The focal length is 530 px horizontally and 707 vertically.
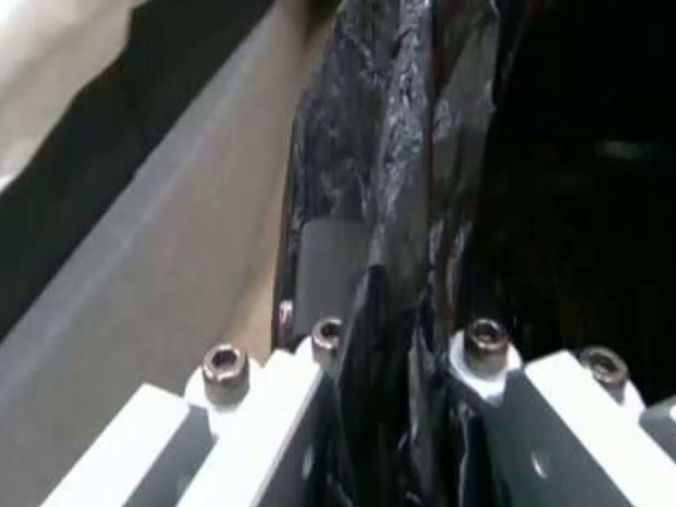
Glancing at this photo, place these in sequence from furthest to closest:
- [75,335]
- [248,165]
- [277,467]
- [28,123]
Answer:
[248,165] → [75,335] → [28,123] → [277,467]

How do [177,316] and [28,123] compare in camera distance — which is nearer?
[28,123]

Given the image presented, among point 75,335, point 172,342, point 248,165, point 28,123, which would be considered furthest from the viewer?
point 248,165

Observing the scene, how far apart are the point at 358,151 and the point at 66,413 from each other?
388 millimetres

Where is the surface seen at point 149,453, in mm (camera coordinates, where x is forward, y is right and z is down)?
(76, -27, 21)

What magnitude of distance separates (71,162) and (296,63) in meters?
0.488

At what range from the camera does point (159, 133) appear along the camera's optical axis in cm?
54.4

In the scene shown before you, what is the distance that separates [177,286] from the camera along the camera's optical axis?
537 mm

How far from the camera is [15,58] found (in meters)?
0.330

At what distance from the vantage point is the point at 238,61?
2.197 ft

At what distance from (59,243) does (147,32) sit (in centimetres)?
18.1

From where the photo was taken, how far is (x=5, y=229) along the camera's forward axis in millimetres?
383

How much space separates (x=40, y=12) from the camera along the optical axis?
0.340 m

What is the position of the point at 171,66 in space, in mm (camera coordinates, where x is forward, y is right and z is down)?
(556, -177, -149)

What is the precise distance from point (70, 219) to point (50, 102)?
0.086m

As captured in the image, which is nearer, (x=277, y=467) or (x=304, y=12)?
(x=277, y=467)

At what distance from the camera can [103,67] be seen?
436mm

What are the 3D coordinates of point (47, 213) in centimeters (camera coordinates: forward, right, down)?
(41.7, -23.0, -2.4)

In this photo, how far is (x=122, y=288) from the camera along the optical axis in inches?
18.35

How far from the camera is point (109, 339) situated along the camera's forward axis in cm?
45.8

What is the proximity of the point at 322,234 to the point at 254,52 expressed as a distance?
61.9 centimetres

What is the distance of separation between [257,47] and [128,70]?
0.804 ft

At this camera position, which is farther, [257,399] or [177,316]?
[177,316]
